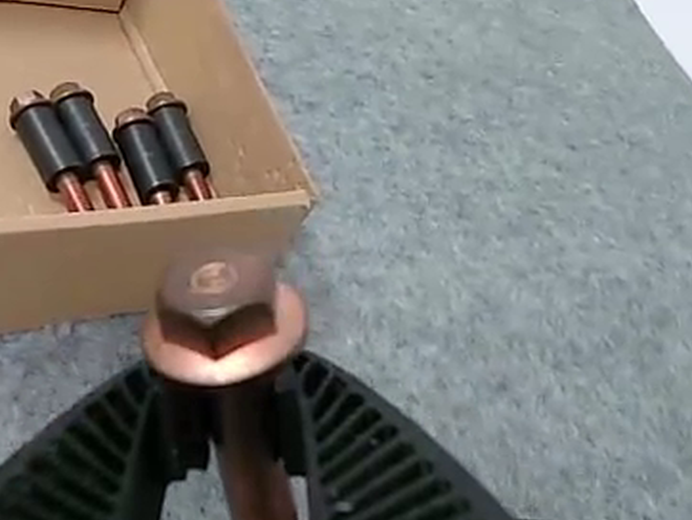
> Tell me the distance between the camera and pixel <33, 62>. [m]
From the viewpoint of this photo, pixel <33, 62> is 0.40 m away.
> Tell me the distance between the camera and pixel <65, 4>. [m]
From the viewpoint of this photo, pixel <65, 4> is 0.43 m away.
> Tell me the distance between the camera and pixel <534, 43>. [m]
From the viewpoint of this photo, pixel <534, 43> is 0.60 m away.
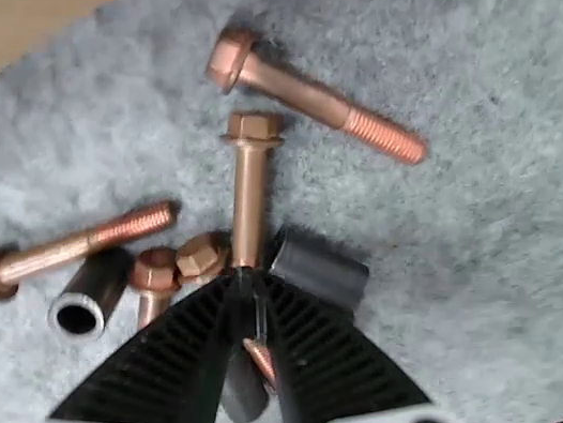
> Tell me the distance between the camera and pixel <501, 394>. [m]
From the viewpoint of this photo, pixel <501, 394> is 0.21 m away.
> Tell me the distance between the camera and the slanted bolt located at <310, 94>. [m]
From the viewpoint of this photo, the slanted bolt located at <310, 94> is 0.16 m away.
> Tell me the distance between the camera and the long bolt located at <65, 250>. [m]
From the viewpoint of this photo, the long bolt located at <65, 250> is 0.17 m away.
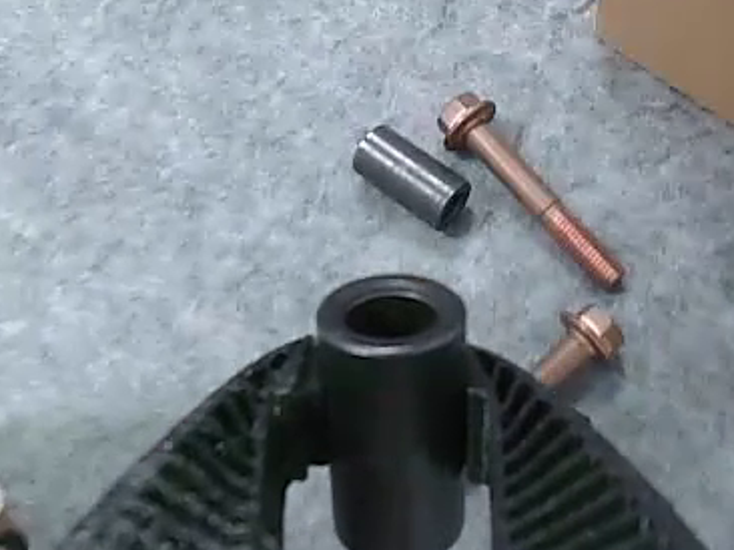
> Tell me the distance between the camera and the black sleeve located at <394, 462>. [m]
From the viewpoint of this photo, the black sleeve located at <394, 462> is 0.13 m away.
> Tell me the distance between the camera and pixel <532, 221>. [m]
From the viewpoint of this photo, pixel <532, 221> is 0.27 m away.
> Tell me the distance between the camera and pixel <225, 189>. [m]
From the viewpoint of this photo, pixel <225, 189> is 0.29 m away.
